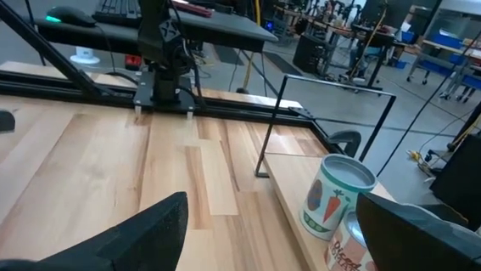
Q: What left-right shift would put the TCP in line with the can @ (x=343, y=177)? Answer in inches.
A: right by 4
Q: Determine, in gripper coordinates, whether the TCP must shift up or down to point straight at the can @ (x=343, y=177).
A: down
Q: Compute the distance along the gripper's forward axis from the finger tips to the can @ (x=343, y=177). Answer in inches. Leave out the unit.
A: 7
